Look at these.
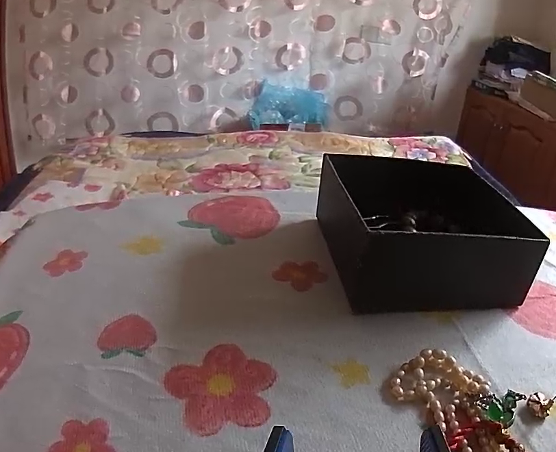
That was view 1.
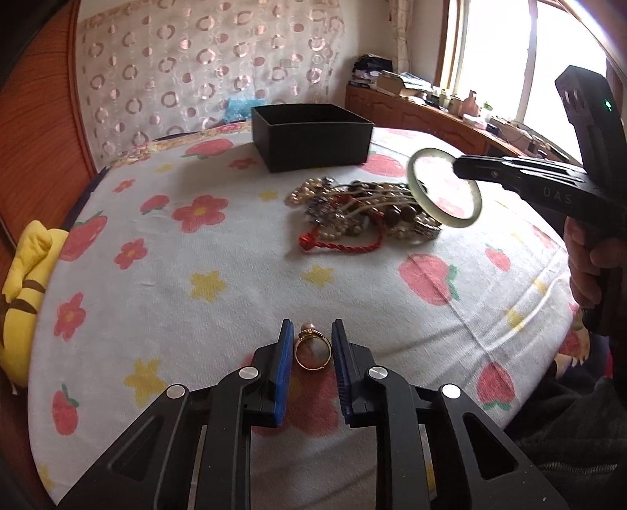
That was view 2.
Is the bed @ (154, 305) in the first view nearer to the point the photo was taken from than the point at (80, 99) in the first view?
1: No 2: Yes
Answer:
2: Yes
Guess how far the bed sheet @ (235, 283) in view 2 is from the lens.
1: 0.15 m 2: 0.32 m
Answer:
1: 0.15 m
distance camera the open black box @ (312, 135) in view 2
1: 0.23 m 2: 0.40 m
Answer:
1: 0.23 m
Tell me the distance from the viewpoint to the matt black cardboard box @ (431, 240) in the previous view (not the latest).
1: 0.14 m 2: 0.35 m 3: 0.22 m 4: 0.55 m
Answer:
3: 0.22 m
